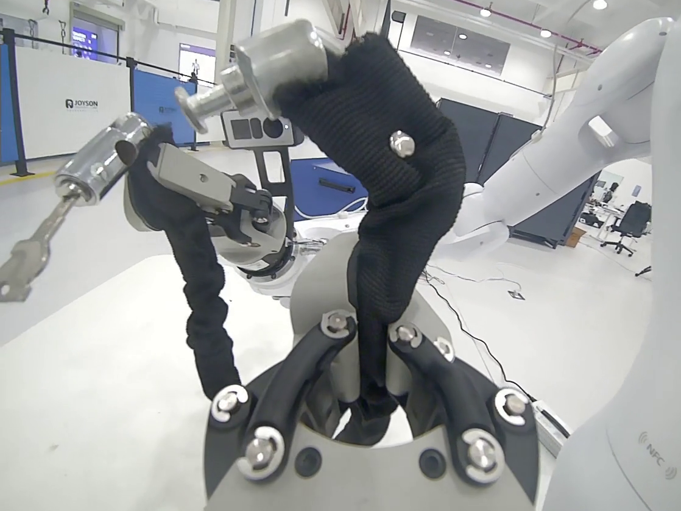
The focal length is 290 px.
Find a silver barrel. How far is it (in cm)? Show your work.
Pixel: (95, 166)
Endpoints: (87, 142), (120, 176)
Apparent size = sqrt((120 - 87)**2 + (176 - 142)**2) = 47 px
Actual size ~ 1.8 cm
Distance from the camera = focal length * actual size / apparent size = 290 * 1.8 / 47 = 11.1 cm
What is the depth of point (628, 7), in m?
4.438
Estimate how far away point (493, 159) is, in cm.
348.5
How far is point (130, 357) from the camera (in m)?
0.409
